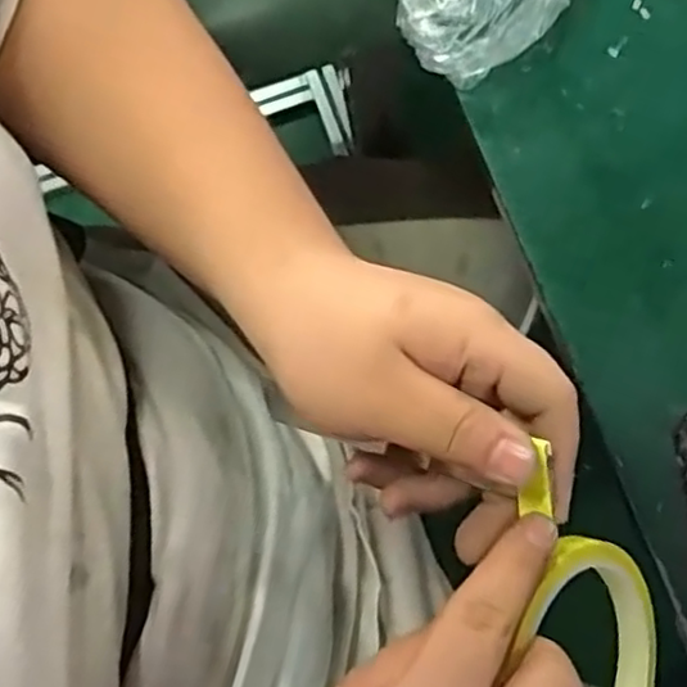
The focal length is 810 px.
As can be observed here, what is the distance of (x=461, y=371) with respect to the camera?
27.1 centimetres

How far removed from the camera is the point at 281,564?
1.274 ft

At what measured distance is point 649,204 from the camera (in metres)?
0.385

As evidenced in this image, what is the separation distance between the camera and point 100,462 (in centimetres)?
30.6

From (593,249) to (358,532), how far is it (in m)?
0.203

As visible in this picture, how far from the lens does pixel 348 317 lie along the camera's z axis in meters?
0.275

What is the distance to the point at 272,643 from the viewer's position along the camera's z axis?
37.6 centimetres

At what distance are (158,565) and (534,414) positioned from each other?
0.158 metres

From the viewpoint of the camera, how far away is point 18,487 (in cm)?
24.2

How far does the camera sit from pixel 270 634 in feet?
1.230

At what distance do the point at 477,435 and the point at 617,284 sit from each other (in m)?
0.155

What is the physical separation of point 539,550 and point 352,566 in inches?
8.03

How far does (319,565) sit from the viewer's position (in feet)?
1.373

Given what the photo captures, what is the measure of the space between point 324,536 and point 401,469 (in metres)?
0.136

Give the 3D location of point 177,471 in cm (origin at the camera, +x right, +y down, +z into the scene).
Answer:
(-6.6, 5.1, 34.0)

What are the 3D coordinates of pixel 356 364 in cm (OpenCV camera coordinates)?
(0.5, 0.6, 27.2)

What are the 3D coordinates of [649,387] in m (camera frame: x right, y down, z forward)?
(0.140, 0.020, 0.361)
